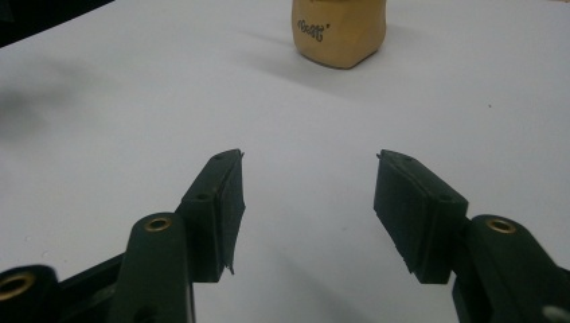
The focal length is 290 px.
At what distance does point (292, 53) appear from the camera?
0.956 feet

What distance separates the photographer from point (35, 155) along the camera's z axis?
239 mm

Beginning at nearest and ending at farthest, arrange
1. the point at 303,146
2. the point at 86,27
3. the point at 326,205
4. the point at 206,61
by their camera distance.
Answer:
the point at 326,205 → the point at 303,146 → the point at 206,61 → the point at 86,27

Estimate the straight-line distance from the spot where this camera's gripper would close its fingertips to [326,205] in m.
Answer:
0.06

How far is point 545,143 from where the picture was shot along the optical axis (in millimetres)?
171

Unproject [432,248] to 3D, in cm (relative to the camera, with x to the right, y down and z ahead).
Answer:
(3.7, 2.1, 7.2)

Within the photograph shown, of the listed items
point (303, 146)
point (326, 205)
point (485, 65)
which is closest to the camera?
point (326, 205)

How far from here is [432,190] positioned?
74mm

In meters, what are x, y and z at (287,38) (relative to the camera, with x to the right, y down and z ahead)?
(0.003, -0.135, 0.316)

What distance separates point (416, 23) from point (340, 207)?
0.24 m

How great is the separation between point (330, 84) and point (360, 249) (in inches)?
5.83

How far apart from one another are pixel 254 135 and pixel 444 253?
0.16 m

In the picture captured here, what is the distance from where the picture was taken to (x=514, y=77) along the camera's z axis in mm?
215

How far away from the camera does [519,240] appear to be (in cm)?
6.1

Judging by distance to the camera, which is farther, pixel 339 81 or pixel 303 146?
pixel 339 81

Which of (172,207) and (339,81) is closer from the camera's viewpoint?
(172,207)

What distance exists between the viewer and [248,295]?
141 mm

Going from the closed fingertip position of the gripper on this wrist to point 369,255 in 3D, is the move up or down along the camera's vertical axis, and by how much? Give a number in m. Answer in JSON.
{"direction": "down", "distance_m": 0.038}

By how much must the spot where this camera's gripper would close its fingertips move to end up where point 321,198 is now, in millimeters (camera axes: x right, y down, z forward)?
(13, 13, 59)

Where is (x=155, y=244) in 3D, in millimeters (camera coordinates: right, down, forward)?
(-28, 18, 64)

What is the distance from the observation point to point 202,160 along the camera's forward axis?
0.682 ft

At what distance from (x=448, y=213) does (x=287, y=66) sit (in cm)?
23.3

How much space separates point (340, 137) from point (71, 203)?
190 millimetres

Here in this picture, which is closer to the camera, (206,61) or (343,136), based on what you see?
(343,136)

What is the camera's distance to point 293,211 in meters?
0.17

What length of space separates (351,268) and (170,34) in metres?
0.36

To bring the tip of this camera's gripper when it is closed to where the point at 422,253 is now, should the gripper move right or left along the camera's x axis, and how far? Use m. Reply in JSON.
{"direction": "right", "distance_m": 0.026}
